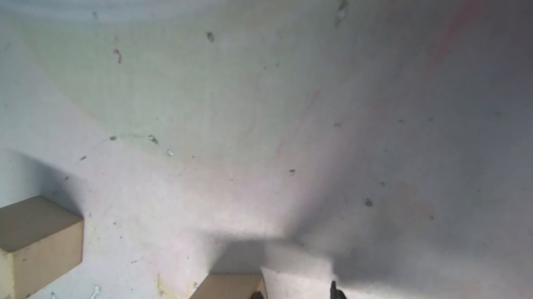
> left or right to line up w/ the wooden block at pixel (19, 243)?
Left
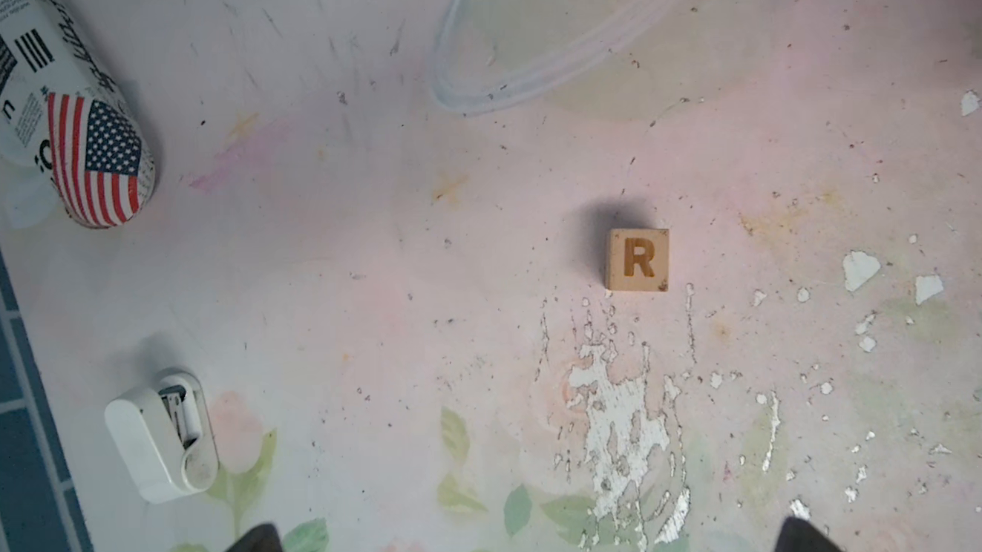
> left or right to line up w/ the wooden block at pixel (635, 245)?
Right
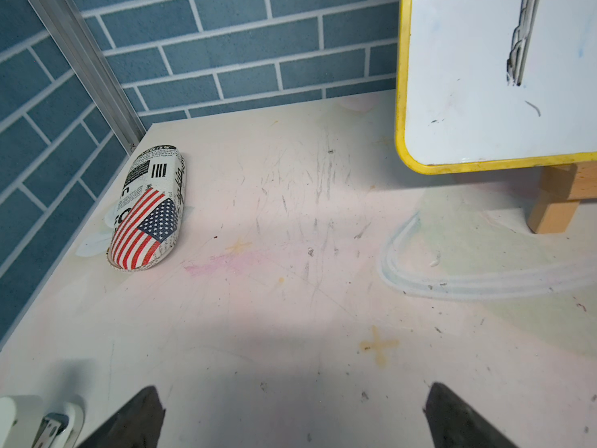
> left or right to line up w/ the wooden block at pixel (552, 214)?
Right
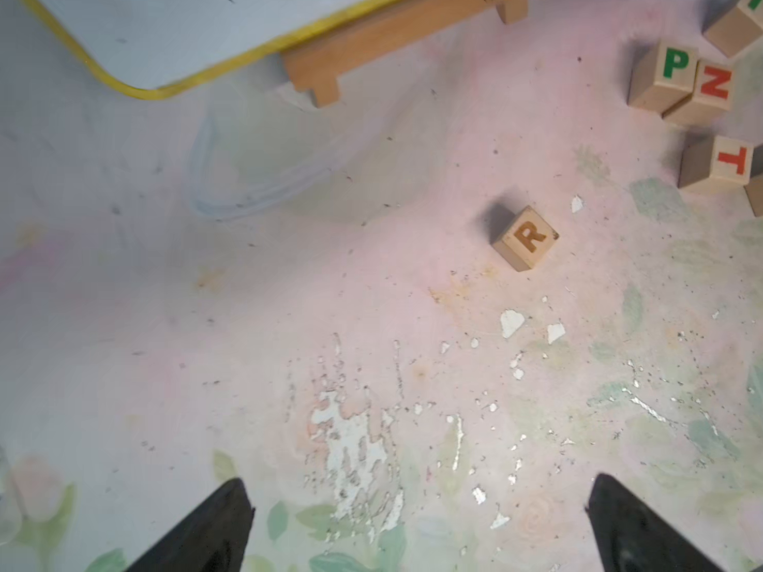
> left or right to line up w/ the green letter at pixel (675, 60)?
Right
